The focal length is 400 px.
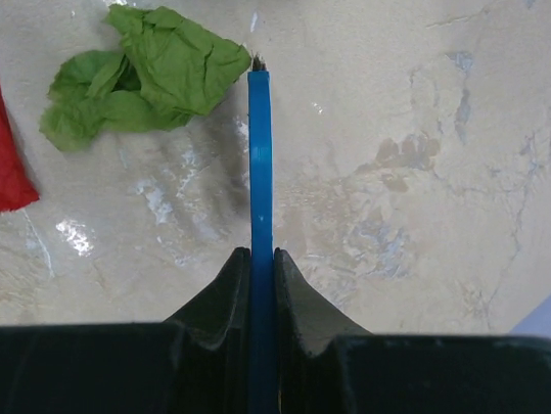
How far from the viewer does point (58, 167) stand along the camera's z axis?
0.647 feet

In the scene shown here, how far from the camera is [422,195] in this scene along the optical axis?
0.316 m

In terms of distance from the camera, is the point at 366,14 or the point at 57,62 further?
the point at 366,14

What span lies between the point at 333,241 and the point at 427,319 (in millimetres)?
155

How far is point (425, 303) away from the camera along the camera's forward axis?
369mm

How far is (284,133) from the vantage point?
245 mm

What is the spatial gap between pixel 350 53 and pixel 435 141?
0.340 feet

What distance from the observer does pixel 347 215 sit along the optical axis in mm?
290

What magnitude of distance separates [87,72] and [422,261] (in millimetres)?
289

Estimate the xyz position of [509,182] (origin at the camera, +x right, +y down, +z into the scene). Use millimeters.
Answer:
(207, -22, 358)

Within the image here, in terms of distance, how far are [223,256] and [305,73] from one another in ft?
0.404

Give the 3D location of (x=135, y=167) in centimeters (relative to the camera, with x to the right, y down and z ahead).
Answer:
(-7.5, -2.1, 21.4)

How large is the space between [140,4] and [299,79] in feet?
0.308

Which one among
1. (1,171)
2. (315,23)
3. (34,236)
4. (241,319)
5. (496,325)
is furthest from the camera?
(496,325)

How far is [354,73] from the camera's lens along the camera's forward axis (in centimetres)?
25.0

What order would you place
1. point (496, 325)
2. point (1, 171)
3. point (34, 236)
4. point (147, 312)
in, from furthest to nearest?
1. point (496, 325)
2. point (147, 312)
3. point (34, 236)
4. point (1, 171)

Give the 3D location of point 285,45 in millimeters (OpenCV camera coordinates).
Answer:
(6, -90, 225)

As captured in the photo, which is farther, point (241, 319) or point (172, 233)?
point (172, 233)

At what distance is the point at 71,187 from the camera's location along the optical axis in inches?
8.00

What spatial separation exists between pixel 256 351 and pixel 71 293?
5.98 inches

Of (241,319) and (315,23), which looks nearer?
(241,319)

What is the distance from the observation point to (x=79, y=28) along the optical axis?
0.591 ft

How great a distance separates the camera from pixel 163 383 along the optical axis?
0.102 feet
